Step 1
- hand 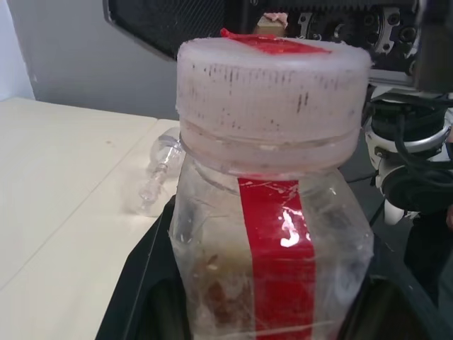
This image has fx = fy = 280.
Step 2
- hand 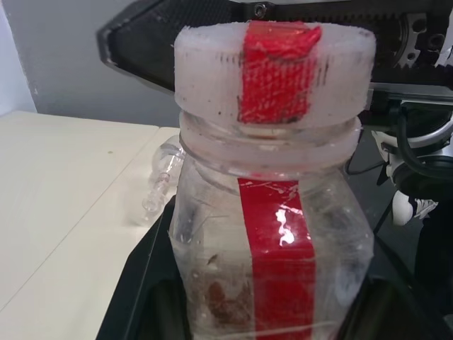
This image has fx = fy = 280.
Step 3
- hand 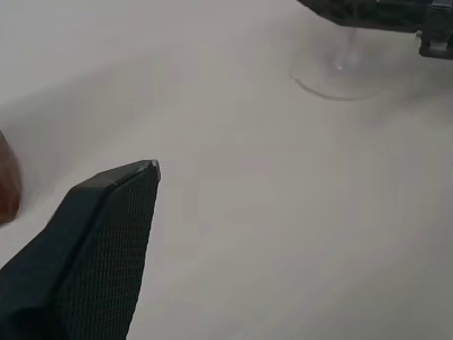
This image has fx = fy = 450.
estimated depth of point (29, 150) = 0.251 m
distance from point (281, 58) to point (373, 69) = 0.061 m
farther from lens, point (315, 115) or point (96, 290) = point (315, 115)
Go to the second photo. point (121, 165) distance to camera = 0.508 m
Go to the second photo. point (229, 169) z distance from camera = 0.061 m
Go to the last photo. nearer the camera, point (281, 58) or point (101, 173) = point (101, 173)
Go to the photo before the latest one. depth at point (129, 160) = 0.524 m
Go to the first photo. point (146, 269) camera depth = 0.061 m
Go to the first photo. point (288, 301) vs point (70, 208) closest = point (288, 301)
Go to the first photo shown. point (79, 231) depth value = 0.355 m
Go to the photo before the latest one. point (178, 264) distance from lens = 0.062 m
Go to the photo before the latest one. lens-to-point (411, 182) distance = 0.258 m
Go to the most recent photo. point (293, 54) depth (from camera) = 0.290 m
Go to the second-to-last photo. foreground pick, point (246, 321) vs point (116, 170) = point (246, 321)
